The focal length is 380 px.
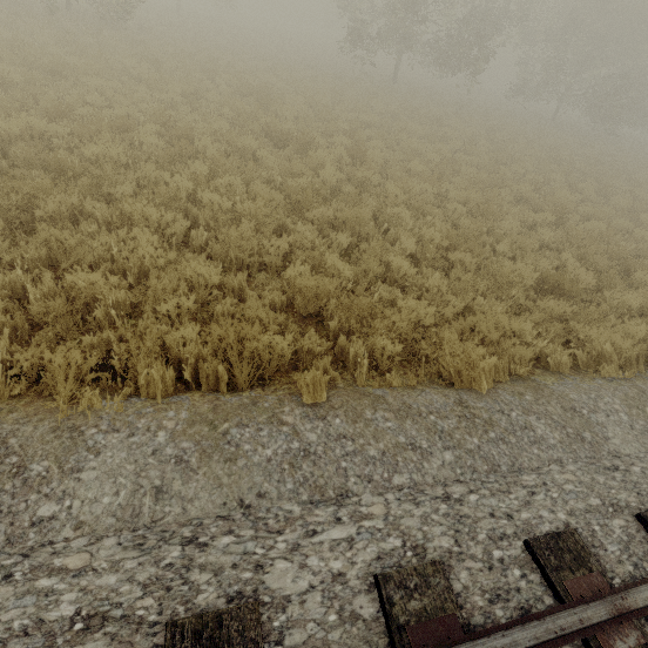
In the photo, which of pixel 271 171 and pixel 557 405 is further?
pixel 271 171

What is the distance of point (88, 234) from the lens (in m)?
5.22

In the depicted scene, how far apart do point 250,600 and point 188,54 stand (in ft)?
73.0

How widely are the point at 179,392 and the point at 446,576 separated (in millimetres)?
2687

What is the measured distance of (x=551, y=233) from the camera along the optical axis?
995cm

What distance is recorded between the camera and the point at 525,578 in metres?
2.68

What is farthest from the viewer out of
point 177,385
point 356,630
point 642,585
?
point 177,385

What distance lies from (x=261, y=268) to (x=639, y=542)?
5.22 meters

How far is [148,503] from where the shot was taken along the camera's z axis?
256 cm

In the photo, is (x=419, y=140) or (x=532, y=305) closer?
(x=532, y=305)

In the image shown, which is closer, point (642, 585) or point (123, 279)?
point (642, 585)

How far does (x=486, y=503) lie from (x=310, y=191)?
570 centimetres

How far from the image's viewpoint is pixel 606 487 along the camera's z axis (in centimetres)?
348

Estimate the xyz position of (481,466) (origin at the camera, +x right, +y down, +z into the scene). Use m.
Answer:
(1.42, 1.28, 3.48)

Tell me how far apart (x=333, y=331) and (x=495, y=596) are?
3.11 metres

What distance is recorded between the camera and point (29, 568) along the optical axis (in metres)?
2.09

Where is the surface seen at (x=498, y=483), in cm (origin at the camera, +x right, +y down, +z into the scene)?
(149, 136, 332)

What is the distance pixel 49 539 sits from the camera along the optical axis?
2274 millimetres

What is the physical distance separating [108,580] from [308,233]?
538 cm

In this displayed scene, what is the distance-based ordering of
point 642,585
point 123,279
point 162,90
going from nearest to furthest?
point 642,585
point 123,279
point 162,90

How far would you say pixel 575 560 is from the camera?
280 centimetres

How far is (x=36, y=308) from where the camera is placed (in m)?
3.86
